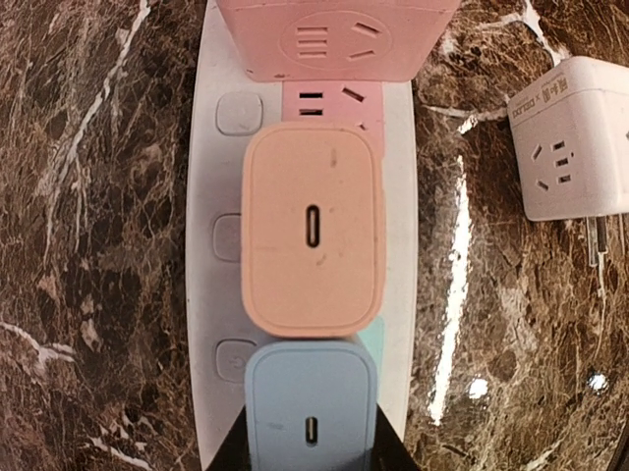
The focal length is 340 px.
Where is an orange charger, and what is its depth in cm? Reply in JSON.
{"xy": [313, 226], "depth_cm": 6.3}
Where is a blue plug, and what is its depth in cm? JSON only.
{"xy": [311, 412], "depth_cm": 6.4}
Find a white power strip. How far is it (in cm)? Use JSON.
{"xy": [201, 294], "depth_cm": 10.7}
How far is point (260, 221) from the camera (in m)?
0.06
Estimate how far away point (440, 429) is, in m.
0.13
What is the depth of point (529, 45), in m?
0.13
